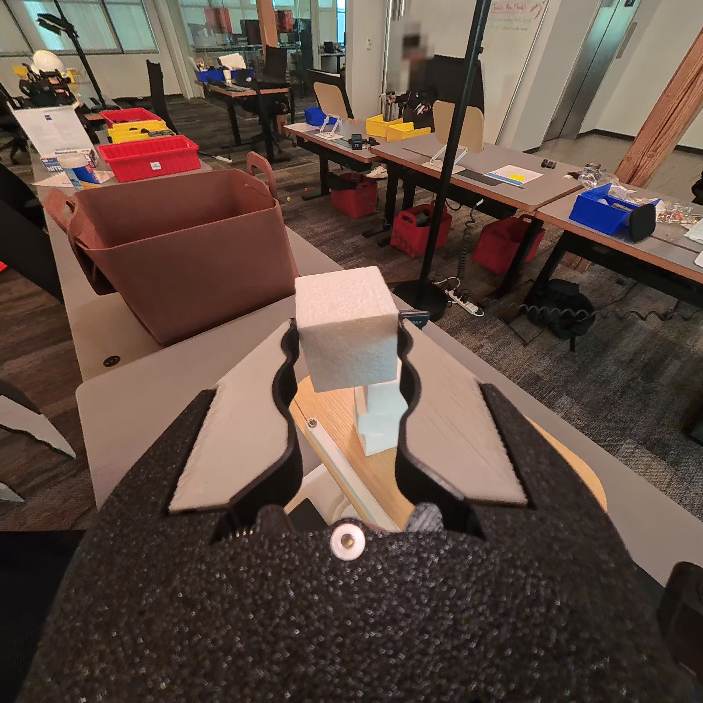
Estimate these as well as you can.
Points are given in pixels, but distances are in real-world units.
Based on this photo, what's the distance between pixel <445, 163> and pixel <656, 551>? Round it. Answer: 152cm
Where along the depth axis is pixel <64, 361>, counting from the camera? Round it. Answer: 166cm
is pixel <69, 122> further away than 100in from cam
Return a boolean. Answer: False
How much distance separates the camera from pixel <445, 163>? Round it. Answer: 140cm
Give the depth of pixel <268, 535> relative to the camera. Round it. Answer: 5cm
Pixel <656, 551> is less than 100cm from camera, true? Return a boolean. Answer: True
